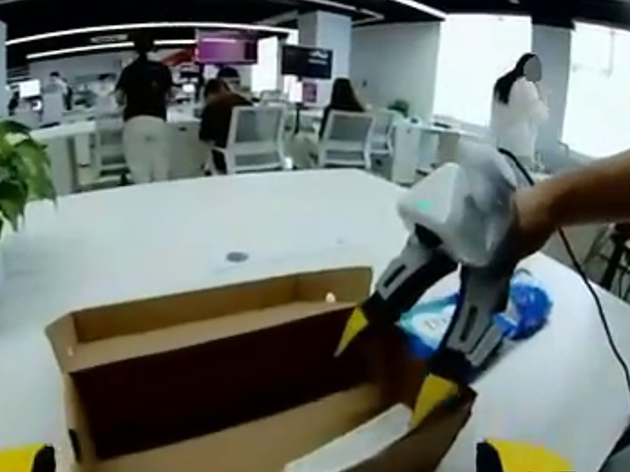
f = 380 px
Prompt: Is the distance from the camera to the spot at pixel <397, 163> greater than the distance to the open cardboard shoe box at <219, 438>?
Response: Yes.

Prompt: Tell me whether the blue packet at <527, 306> is closer to the camera than the spot at pixel <567, 196>.
Response: No.

Prompt: Need to know the nearer one: the spot at pixel <505, 371> or the spot at pixel <428, 205>.
Response: spot at pixel <428, 205>

Prompt: How far is the spot at pixel <256, 122> from me, looking through this camera? Report lengths in millimeters. Roughly is fine.
Response: 2779

Prompt: I want to know how far the spot at pixel <368, 369> is from the camera. Report lengths in millimeters. Roughly is fine.
Response: 386

Prompt: Camera distance of the spot at pixel <574, 422>? Report lengths in millimeters. Roughly is fine.
Response: 337

Prompt: Compute the norm of the vector from the spot at pixel <428, 205> to the open cardboard shoe box at <219, 438>. Report lengths in millimeters. Roughly is fine.
Response: 259

Prompt: So how far is the spot at pixel <574, 422> from the blue packet at <527, 306>? Report lengths in millimeters. Roughly is fine.
Response: 191

